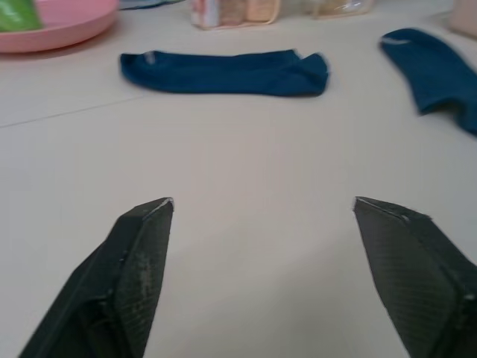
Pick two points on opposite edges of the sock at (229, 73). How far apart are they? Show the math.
Physical size ≈ 18.6 cm
Edge pixels: (123, 73), (327, 73)
Size in the image = 327 - 123 = 204 px
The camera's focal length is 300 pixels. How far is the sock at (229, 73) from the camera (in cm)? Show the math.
Depth = focal length · physical size / size in the image = 300 · 18.6 / 204 = 27.4 cm
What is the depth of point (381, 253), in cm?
8.3
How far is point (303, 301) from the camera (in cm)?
9.9
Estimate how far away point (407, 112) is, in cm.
23.4
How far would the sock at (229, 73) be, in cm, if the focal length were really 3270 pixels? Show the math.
Depth = focal length · physical size / size in the image = 3270 · 18.6 / 204 = 298.1 cm
